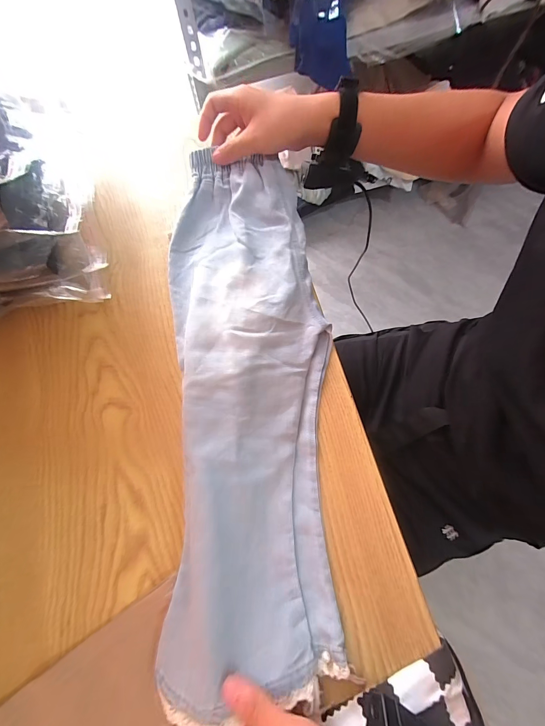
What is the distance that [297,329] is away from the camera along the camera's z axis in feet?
1.130

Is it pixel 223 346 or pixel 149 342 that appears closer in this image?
pixel 223 346

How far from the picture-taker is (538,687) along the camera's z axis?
0.828 meters

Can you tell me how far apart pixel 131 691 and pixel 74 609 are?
9.3 cm

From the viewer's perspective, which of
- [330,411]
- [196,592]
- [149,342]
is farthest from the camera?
[149,342]

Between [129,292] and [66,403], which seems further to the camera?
[129,292]

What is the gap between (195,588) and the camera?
25.6cm

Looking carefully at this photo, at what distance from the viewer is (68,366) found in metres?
0.362

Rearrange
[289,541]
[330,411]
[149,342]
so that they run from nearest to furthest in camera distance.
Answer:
[289,541]
[330,411]
[149,342]

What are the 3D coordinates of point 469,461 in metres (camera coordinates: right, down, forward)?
(0.247, 0.124, 0.353)

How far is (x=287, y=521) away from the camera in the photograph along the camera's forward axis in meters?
0.293

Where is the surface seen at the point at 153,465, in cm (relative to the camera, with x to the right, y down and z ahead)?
(-13.3, 11.5, 32.4)

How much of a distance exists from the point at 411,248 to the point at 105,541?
4.568 ft

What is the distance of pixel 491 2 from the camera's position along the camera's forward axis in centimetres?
70.4

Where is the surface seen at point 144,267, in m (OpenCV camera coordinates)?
(-0.170, -0.127, 0.395)

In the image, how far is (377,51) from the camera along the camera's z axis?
71.5 centimetres

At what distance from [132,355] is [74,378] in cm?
7.4

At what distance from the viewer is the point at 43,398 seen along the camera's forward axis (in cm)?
35.2

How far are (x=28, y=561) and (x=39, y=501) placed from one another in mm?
59

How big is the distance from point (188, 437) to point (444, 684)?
32.4cm

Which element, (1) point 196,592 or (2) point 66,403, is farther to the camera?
(2) point 66,403

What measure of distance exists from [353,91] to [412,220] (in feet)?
3.607

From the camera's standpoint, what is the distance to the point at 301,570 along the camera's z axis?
11.17 inches
